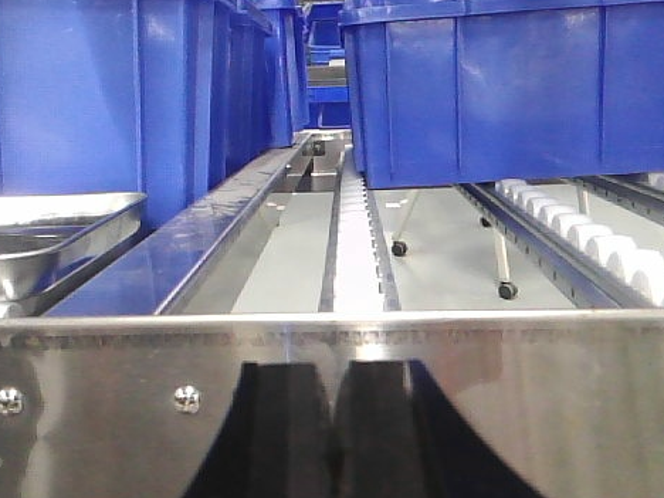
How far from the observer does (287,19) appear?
1012 mm

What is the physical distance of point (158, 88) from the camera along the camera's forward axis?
0.469m

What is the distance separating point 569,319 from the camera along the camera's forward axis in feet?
0.711

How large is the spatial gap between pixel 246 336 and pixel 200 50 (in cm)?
33.3

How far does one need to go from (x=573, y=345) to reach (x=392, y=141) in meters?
0.488

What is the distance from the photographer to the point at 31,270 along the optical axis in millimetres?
304

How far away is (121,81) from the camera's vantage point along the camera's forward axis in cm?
46.4

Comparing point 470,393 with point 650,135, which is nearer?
point 470,393

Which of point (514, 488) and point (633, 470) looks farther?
point (633, 470)

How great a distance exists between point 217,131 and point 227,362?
1.209 ft

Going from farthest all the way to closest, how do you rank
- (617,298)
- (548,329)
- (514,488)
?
(617,298) > (548,329) > (514,488)

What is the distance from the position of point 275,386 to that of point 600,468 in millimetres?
154

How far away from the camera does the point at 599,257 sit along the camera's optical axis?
0.435 meters

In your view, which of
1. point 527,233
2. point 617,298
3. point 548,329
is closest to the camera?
point 548,329

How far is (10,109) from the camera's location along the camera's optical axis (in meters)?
0.463

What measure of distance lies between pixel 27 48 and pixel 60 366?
30.7cm

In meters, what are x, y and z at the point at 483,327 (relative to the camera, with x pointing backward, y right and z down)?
(-0.222, 0.047, 0.024)

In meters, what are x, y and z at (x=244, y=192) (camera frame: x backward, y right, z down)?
(-0.541, -0.068, -0.044)

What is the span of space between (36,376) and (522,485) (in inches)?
7.12

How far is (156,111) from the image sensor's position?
474 millimetres

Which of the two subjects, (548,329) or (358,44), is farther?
(358,44)

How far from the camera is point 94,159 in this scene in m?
0.475

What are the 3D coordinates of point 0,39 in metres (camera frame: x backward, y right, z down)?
(-0.449, -0.215, -0.137)
